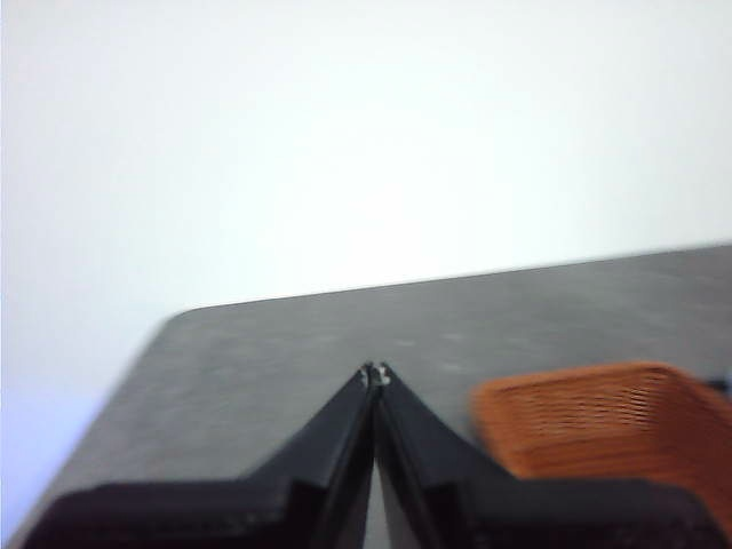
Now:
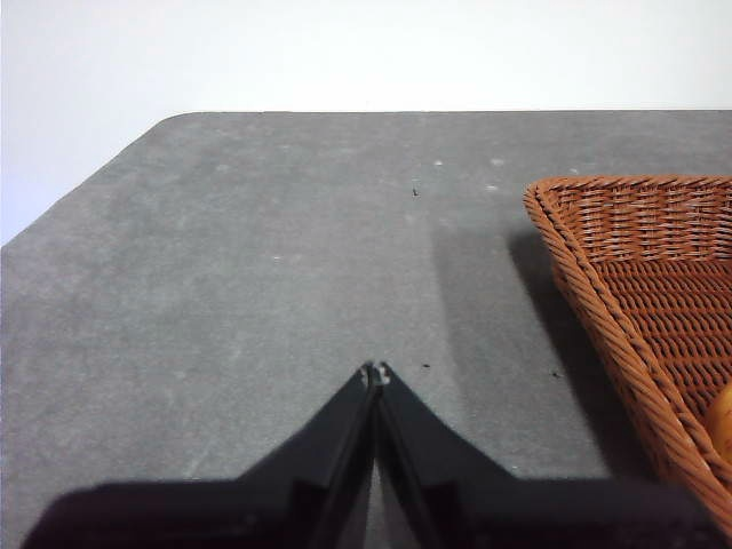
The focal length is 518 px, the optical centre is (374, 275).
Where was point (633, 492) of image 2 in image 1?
on the gripper
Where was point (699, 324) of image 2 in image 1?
hidden
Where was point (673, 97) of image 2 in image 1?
[597, 253]
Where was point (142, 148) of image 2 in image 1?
[146, 354]
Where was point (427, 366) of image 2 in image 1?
out of view
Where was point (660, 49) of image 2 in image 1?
[577, 218]
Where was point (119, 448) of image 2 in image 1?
out of view
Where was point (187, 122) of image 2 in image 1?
[183, 320]
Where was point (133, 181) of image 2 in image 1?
[142, 395]
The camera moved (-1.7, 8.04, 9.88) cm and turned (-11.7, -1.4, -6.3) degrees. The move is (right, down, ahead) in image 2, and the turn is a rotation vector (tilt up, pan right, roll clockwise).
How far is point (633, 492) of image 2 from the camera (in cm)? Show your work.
Match in image 1: it moves with the camera, so can't triangulate
Estimated depth ≈ 5.5 cm
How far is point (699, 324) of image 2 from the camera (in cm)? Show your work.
Match in image 1: hidden, so can't triangulate
Estimated depth ≈ 31.7 cm
